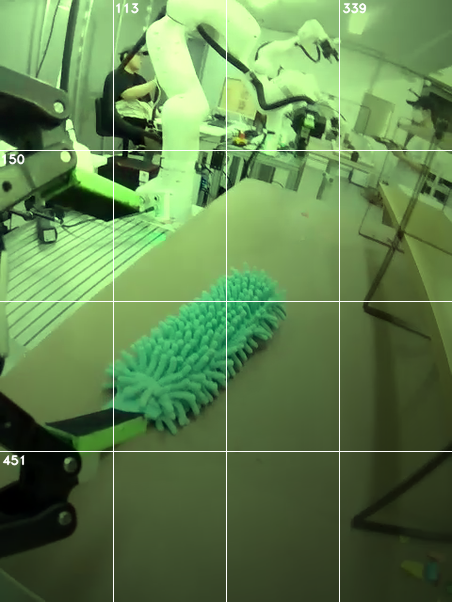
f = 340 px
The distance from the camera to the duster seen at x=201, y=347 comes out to 38.3 cm.
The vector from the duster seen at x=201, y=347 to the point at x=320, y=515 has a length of 22.4 cm.
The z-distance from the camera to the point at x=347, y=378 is 43.2 cm.
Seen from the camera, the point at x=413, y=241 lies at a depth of 47.2 cm.
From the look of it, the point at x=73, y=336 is 40.1 cm from the camera.
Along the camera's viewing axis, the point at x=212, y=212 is 80.7 cm out.
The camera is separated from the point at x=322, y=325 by 51.6 cm.
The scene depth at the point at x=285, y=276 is 62.2 cm.
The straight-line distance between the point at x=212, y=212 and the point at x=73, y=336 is 51.0 cm.
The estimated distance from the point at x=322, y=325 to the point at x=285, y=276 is 14.1 cm.
